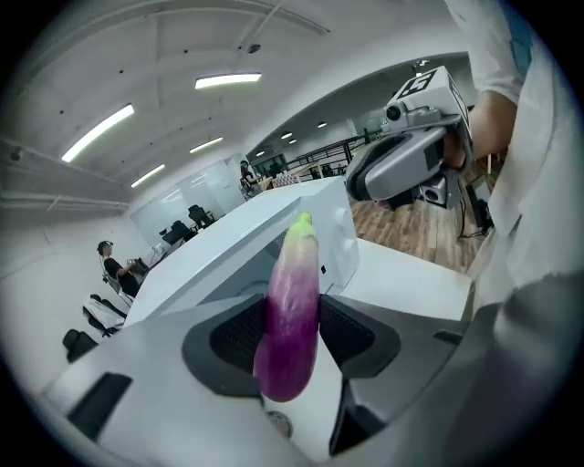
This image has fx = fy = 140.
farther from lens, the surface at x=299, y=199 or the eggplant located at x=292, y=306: surface at x=299, y=199
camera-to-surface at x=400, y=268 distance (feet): 1
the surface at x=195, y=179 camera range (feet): 15
